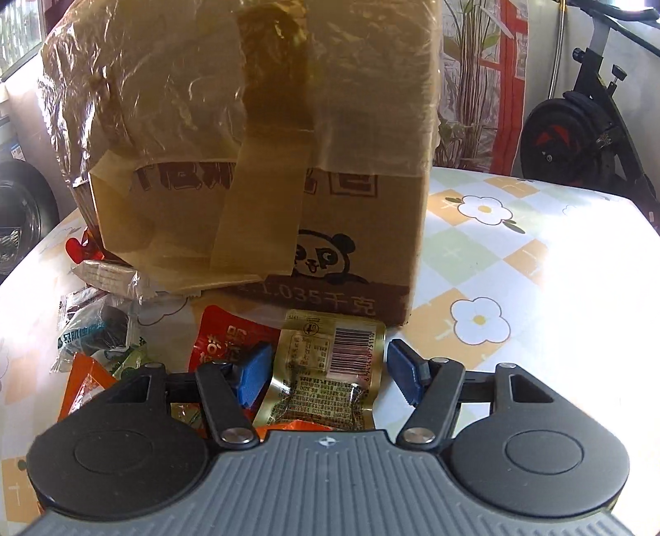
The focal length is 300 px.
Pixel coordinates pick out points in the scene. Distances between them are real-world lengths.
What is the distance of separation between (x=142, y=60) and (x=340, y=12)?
0.321ft

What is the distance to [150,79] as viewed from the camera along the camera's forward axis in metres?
0.11

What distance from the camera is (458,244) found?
0.23 metres

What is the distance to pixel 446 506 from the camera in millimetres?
36

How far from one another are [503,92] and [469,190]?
2.101 ft

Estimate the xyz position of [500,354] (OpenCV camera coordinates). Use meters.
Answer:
(0.100, 0.048, 0.154)

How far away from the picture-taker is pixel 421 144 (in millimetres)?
104

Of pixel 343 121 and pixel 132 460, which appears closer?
pixel 132 460

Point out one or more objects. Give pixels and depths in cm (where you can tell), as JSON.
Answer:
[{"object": "clear-wrapped pale bar", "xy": [105, 278]}, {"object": "red packet", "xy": [225, 338]}, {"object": "dark wrapped bar", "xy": [93, 326], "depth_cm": 15.2}, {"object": "orange packet", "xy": [85, 386]}, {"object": "gold packet", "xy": [326, 371], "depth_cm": 14.8}]

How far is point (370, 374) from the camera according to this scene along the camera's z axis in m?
0.14

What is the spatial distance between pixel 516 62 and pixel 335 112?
88.4 centimetres

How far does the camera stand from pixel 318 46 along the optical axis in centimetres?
8.7

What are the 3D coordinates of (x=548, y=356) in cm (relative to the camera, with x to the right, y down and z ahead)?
(13.3, 5.1, 14.6)

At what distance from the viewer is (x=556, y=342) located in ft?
0.50

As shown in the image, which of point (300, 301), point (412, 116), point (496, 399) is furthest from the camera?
point (300, 301)

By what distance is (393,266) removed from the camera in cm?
14.8

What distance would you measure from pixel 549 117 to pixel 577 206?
85.4 centimetres

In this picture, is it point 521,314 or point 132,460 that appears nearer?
point 132,460
